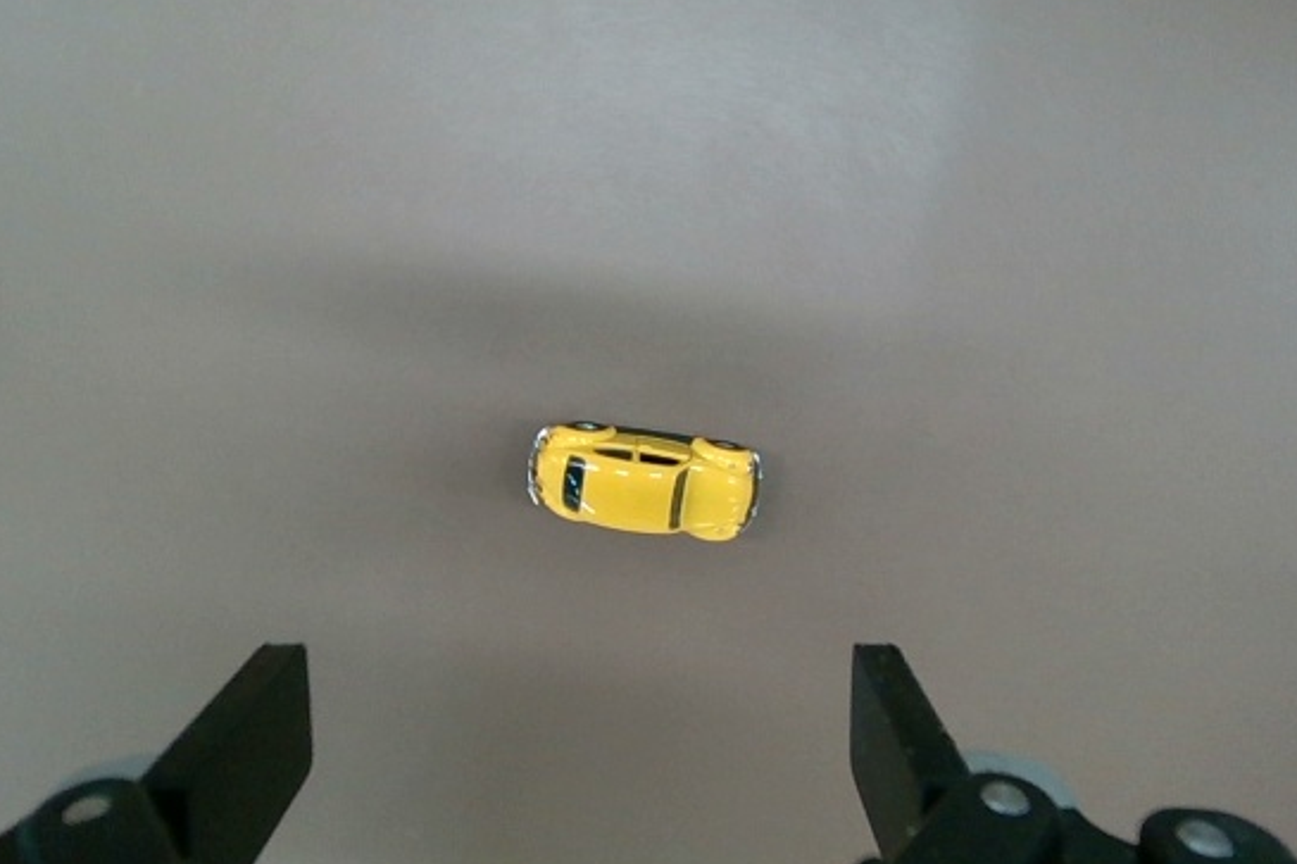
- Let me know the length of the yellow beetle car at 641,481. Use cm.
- 11.1 cm
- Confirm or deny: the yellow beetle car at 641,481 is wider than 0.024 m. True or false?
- True
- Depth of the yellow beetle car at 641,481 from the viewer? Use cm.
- 43.0 cm
